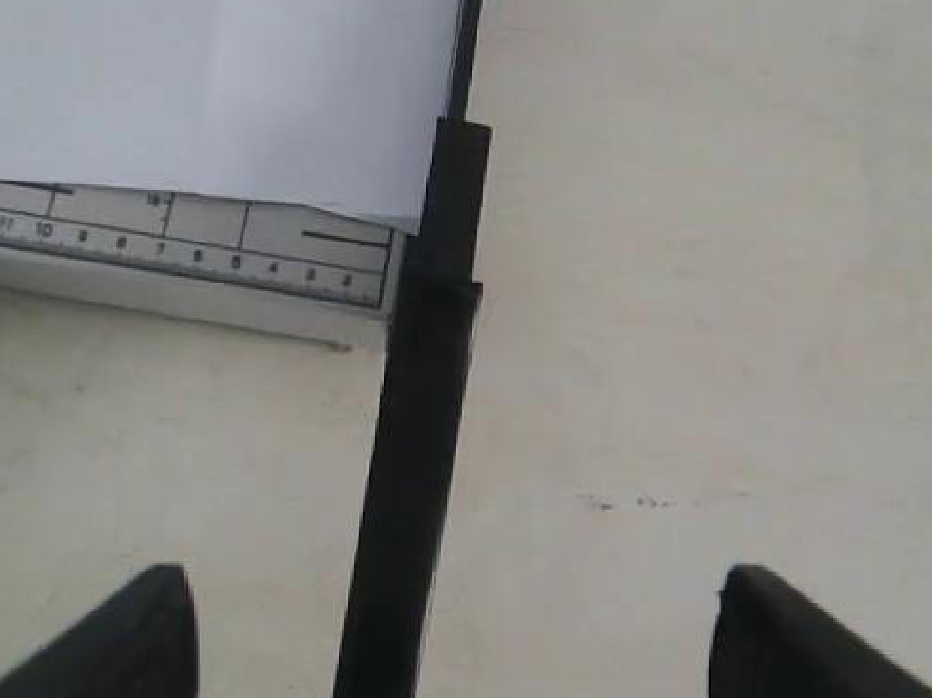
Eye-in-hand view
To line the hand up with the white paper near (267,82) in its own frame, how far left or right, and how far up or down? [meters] left by 0.052 / up by 0.060
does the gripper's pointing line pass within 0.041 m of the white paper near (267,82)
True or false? False
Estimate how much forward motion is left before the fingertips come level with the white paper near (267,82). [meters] 0.175
